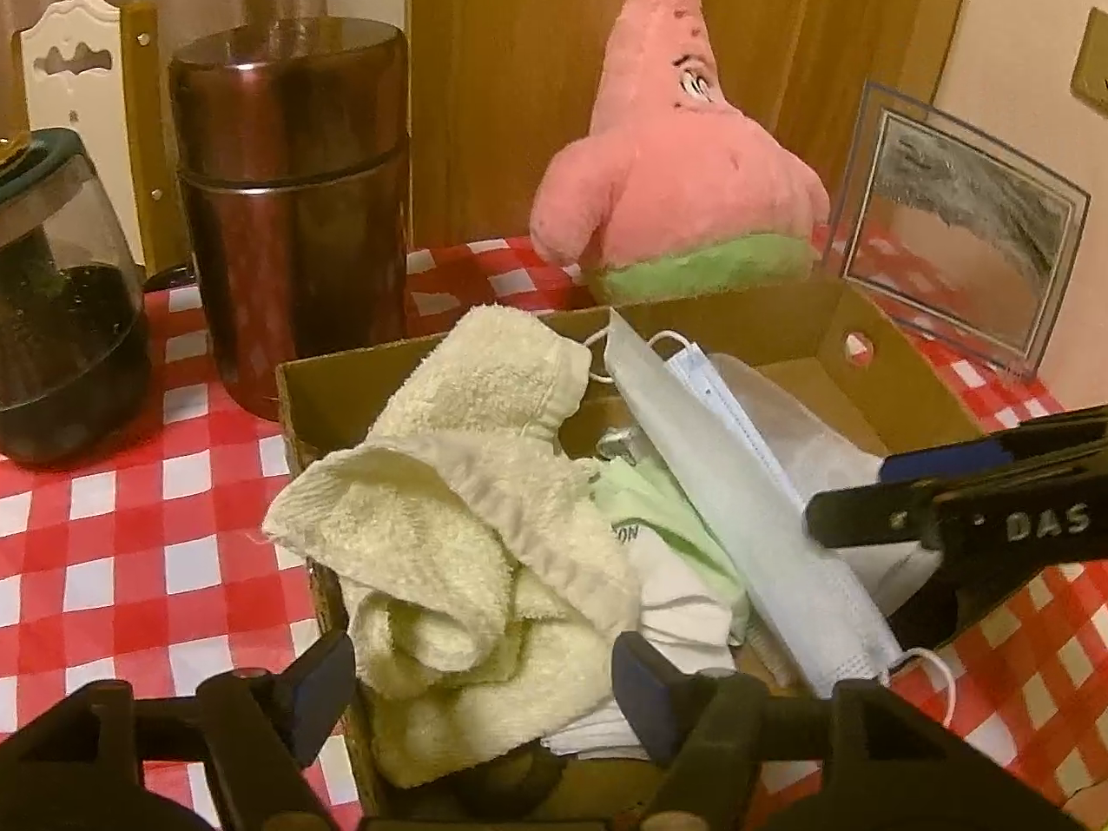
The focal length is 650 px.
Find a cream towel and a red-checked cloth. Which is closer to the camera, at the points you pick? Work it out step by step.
Cream towel: at (491, 589), depth ≈ 19.3 cm
Red-checked cloth: at (27, 585), depth ≈ 25.4 cm
Comparison: 19.3 < 25.4
Answer: cream towel
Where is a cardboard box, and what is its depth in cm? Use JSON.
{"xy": [818, 338], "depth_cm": 37.2}
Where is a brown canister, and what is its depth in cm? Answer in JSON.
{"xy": [293, 110], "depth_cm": 21.8}
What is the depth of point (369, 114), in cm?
23.8
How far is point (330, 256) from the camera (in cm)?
27.6
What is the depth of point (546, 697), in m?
0.21
